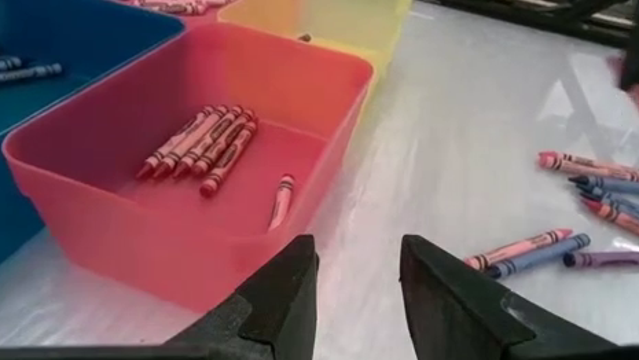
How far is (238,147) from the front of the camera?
0.302 metres

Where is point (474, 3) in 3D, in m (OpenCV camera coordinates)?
(0.235, -0.267, 0.672)

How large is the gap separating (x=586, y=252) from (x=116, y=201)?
0.265m

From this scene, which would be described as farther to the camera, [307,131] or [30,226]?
[307,131]

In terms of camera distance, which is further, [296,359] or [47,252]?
[47,252]

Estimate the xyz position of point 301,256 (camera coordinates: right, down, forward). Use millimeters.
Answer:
(-4, 16, 92)

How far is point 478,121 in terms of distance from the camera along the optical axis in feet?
1.329

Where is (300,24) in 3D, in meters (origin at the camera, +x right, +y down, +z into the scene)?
(-0.021, -0.171, 0.487)

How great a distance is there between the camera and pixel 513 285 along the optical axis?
9.88 inches

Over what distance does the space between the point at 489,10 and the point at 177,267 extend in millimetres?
653

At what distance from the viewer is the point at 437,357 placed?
0.082 meters

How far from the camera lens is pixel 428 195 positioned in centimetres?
30.5

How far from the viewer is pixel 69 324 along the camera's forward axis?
0.195 metres

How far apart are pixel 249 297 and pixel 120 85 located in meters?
0.210

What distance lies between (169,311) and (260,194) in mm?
94

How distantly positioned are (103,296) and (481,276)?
0.616 ft

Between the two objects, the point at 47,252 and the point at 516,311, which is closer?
the point at 516,311

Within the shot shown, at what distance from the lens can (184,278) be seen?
0.622 ft

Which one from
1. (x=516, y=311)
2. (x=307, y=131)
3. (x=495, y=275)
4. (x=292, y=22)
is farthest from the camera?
(x=292, y=22)

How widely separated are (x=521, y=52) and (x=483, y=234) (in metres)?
0.393

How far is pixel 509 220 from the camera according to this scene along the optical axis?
0.296 meters

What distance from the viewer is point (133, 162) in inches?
10.82

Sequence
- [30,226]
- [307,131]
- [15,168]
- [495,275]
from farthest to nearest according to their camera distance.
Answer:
1. [307,131]
2. [495,275]
3. [30,226]
4. [15,168]
